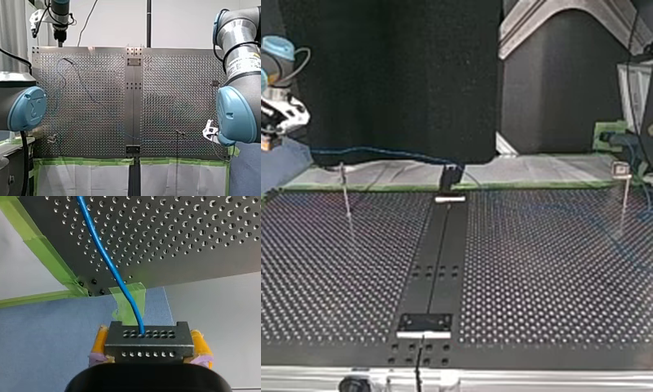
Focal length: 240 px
Query: I need the actual distance from the surface at (x=78, y=321) to the surface at (x=40, y=373), not the on-screen one.
[1] 22.0 centimetres
[2] 94.7 centimetres
[3] 45.7 centimetres
Result: [1] 22.0 centimetres
Query: Range to the surface at (x=78, y=321)?
[1] 63.8 centimetres
[2] 137.3 centimetres
Result: [1] 63.8 centimetres
Query: Distance of the surface at (x=172, y=317) from the lens?
[1] 68.5 centimetres
[2] 36.4 centimetres
Result: [1] 68.5 centimetres
Query: Please identify which of the surface at (x=40, y=373) and the surface at (x=234, y=283) is nearest the camera.
[1] the surface at (x=40, y=373)
[2] the surface at (x=234, y=283)
Result: [2] the surface at (x=234, y=283)
